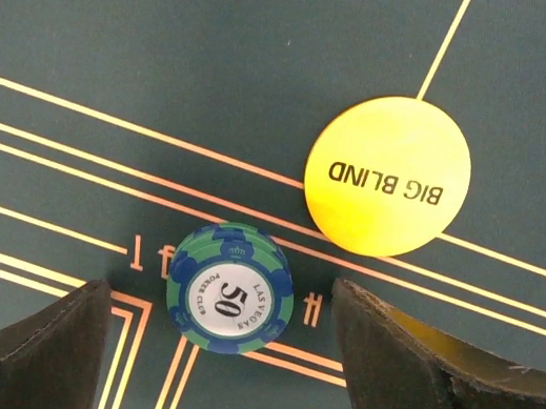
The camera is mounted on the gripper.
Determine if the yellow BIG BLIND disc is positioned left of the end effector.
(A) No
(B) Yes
A
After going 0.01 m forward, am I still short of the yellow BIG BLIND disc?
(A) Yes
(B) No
A
